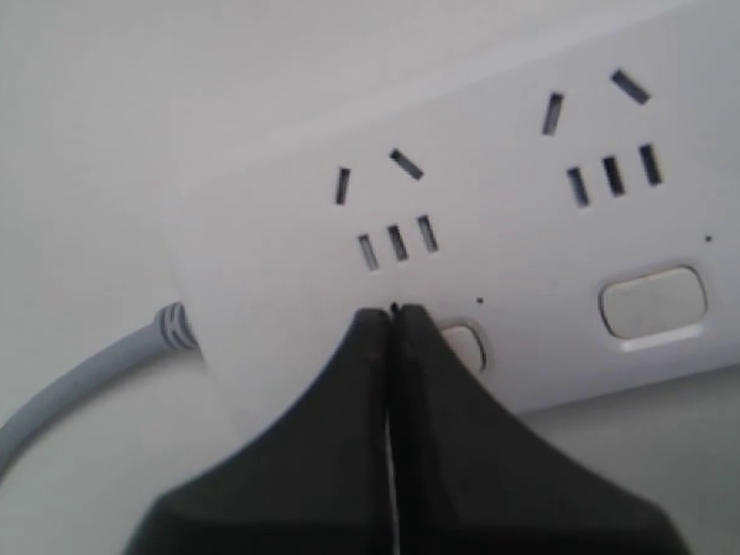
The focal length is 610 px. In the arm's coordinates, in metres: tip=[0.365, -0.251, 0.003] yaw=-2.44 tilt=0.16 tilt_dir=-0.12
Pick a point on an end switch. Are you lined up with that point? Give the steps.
End switch: pixel (467, 346)
Going straight down, the gripper lands at: (399, 321)
Gap right in the picture: about 0.015 m
Gap up in the picture: about 0.006 m, after correcting for the viewing angle (in raw pixels, the point is below the landing spot)
Picture right, in the arm's axes = (cos(yaw), sin(yaw)) = (cos(-2.44), sin(-2.44)) = (-0.764, -0.645)
Picture up, in the arm's axes = (-sin(yaw), cos(yaw)) = (0.645, -0.764)
Move = gap right * picture right + gap up * picture up = 0.015 * (-0.764, -0.645) + 0.006 * (0.645, -0.764) = (-0.008, -0.014) m
Goal = tip + move = (0.365, -0.251) + (-0.008, -0.014) = (0.357, -0.265) m
Distance to move = sqrt((-0.008)^2 + (-0.014)^2) = 0.016 m
Lined up (within 0.02 m)? 0.016 < 0.02, so yes
